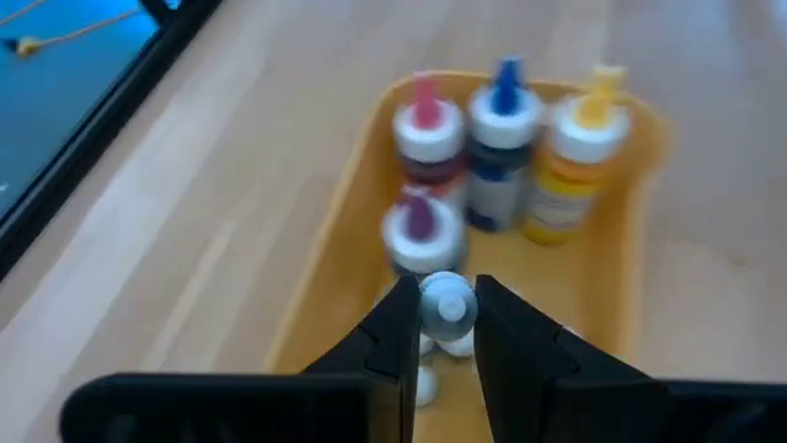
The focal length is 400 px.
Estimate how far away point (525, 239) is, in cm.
24.8
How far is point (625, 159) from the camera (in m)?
0.20
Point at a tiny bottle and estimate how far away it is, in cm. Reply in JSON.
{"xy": [588, 133], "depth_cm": 16.3}
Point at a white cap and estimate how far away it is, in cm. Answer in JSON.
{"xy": [501, 131], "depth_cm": 17.0}
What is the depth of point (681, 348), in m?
0.21
